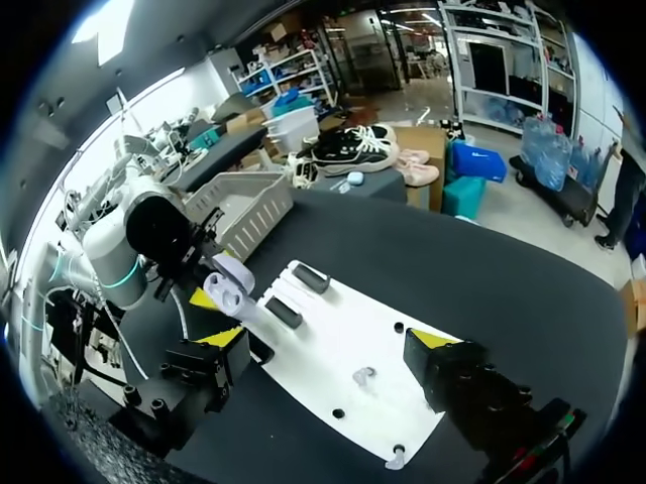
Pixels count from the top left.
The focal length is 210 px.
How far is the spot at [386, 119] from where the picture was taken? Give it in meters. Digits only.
2.55
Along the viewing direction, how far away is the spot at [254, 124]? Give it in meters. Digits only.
1.84
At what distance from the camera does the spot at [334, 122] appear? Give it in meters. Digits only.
2.13
